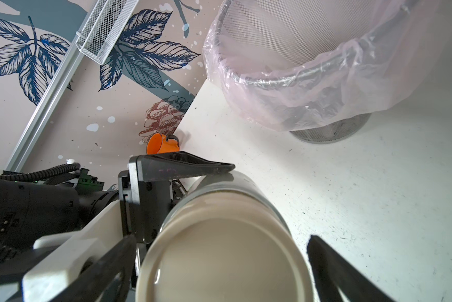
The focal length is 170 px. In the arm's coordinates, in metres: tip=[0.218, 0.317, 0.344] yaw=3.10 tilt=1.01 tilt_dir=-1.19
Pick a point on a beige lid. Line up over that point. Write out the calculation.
Beige lid: pixel (219, 262)
Where the gripper would land: (220, 244)
Gap right in the picture ≈ 0.005 m
Gap up in the picture ≈ -0.006 m
Picture right, in the arm's axes = (cos(yaw), sin(yaw)) = (cos(3.10), sin(3.10)) = (-0.999, 0.042)
Picture up, in the arm's axes = (-sin(yaw), cos(yaw)) = (-0.042, -0.999)
Move = gap right × picture right + gap up × picture up = 0.005 × (-0.999, 0.042) + (-0.006) × (-0.042, -0.999) = (-0.005, 0.006) m
Target = tip + move = (0.218, 0.317) + (-0.005, 0.006) = (0.213, 0.323) m
Length of the move = √((-0.005)² + 0.006²) = 0.008 m
Lined up before the move (within 0.02 m)? 0.008 < 0.02, so yes
